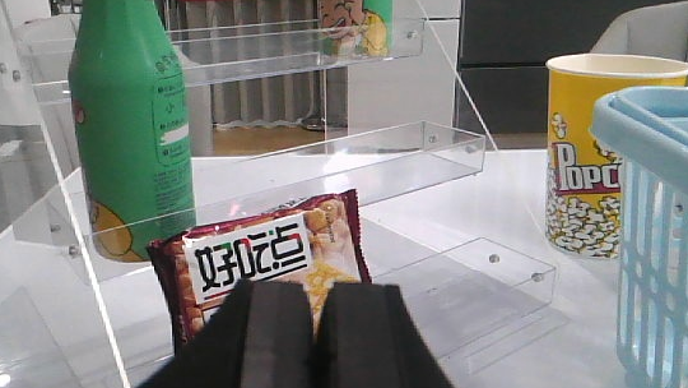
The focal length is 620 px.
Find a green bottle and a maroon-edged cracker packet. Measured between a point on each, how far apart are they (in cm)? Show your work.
Green bottle: pixel (128, 97), depth ≈ 35.0 cm
Maroon-edged cracker packet: pixel (273, 271), depth ≈ 37.5 cm
Difference in the image plane ≈ 12.8 cm
Depth difference = 37.5 - 35.0 = 2.5 cm
Distance = sqrt(difference in the image plane^2 + depth difference^2) = sqrt(12.8^2 + 2.5^2) = 13.0 cm
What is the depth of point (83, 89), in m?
0.352
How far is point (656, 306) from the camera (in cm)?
35.9
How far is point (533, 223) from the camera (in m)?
0.675
